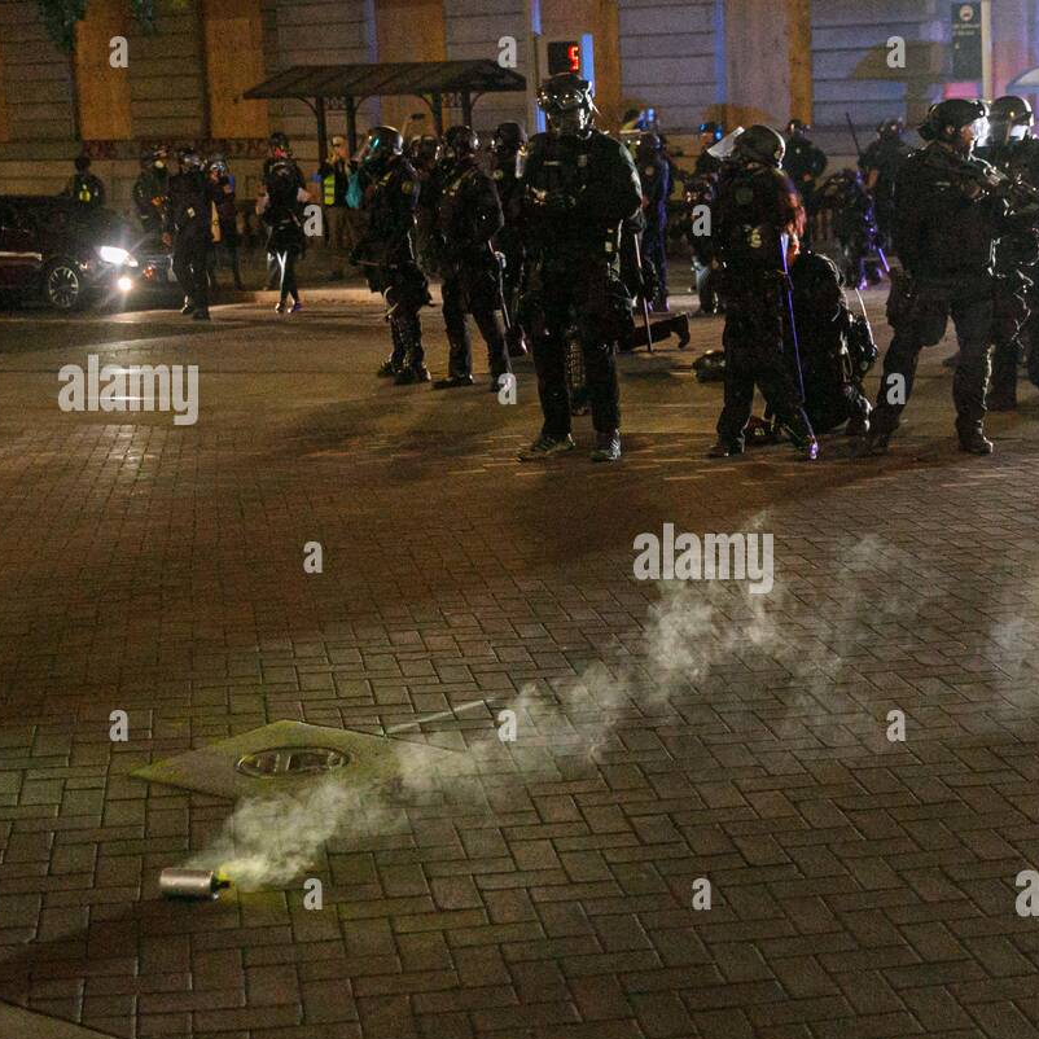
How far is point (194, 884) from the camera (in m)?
5.395
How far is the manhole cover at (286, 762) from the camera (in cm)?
662.1
